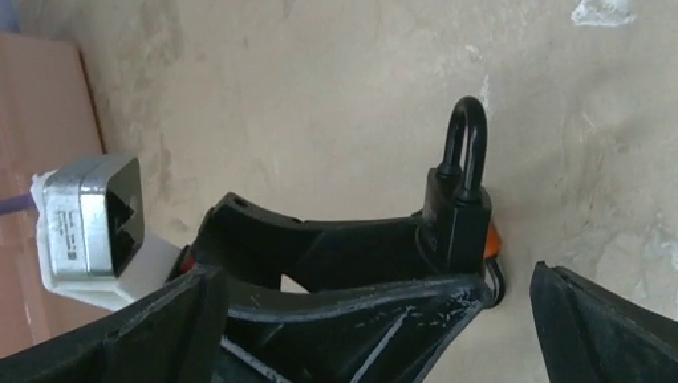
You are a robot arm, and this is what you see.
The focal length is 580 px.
What distance separates the padlock seen at (461, 194) from the camera? Measure in m.
0.238 m
The spot at (450, 335) — depth? Measure in m.
0.239 m
Need depth of the spot at (320, 98) from the camera. Measure in m.
0.437 m
what is distance of the spot at (323, 259) to the camera
Measure in m.
0.299 m
